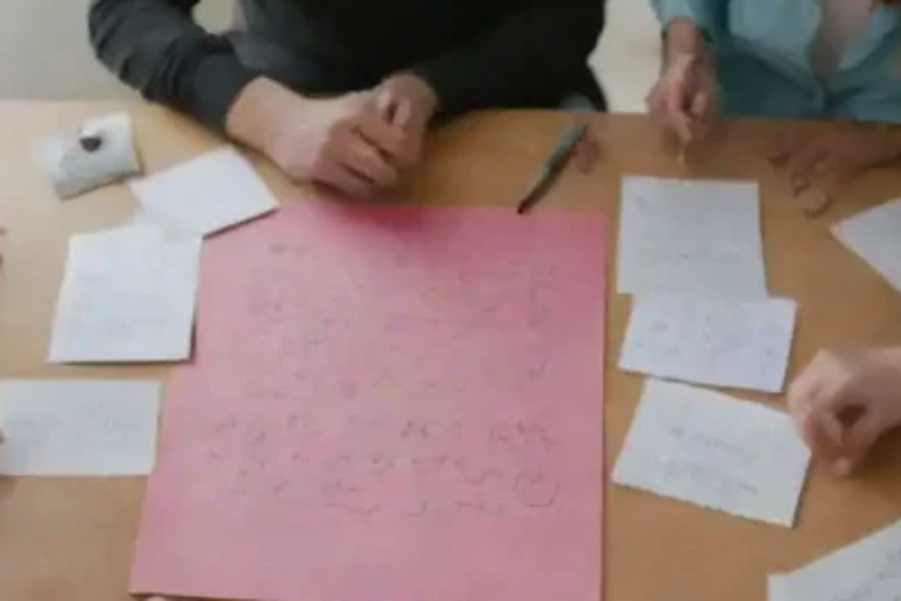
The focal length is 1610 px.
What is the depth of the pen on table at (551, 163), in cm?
153.0
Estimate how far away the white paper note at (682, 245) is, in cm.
146.8
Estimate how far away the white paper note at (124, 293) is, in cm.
142.1
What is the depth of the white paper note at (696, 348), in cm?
137.9
